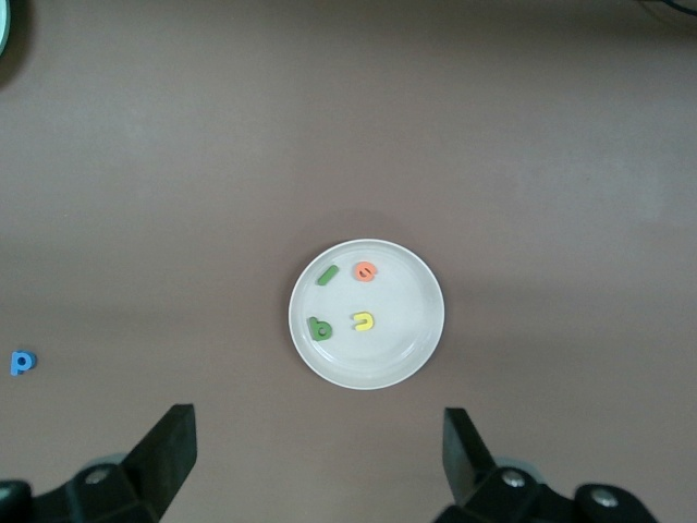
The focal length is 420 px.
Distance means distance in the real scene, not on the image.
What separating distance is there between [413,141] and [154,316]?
40.4cm

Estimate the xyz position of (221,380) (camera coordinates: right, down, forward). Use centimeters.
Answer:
(-17.5, 15.9, 56.7)

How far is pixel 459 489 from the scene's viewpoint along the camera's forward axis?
127 millimetres

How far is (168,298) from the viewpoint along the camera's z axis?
1.791 feet

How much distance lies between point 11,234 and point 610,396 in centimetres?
82.9

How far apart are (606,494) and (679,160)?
611 mm

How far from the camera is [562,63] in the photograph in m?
0.521

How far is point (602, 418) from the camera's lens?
1.954 ft

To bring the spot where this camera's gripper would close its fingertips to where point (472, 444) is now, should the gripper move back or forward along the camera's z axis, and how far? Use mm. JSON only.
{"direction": "back", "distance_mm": 43}

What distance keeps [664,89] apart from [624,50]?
0.240ft

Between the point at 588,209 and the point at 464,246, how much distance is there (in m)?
0.171

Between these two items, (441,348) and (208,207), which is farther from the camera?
(441,348)

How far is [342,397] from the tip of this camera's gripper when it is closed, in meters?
0.430

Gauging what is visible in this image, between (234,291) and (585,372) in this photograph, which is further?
(585,372)

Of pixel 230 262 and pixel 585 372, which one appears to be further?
pixel 585 372

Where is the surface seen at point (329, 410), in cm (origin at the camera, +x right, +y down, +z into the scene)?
(-3.0, 20.2, 57.9)

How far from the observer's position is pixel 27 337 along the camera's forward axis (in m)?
0.547

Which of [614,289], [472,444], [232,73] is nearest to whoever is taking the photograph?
[472,444]

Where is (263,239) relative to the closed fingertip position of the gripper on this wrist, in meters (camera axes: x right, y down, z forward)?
(-0.102, -0.090, 0.375)

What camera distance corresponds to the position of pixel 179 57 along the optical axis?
502mm

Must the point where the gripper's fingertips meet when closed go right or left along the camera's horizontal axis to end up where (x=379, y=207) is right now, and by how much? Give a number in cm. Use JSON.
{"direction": "right", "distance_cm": 4.7}

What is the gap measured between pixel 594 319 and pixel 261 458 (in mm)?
497

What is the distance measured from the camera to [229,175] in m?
0.525

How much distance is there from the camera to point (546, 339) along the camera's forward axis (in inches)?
22.62

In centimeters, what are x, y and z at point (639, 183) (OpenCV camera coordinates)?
(37.8, -10.4, 54.7)

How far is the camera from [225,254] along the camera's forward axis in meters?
0.540

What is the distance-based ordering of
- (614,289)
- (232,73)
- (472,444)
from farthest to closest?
1. (614,289)
2. (232,73)
3. (472,444)
